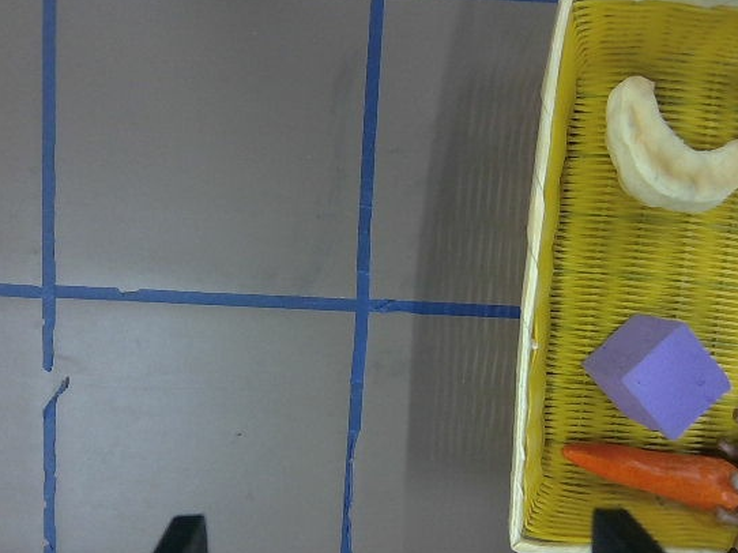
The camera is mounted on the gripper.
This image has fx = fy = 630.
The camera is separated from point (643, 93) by 45 centimetres.
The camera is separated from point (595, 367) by 47 centimetres.
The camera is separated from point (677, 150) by 45 centimetres.
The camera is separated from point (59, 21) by 47 centimetres.
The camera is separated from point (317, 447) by 50 centimetres.
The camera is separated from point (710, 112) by 49 centimetres.
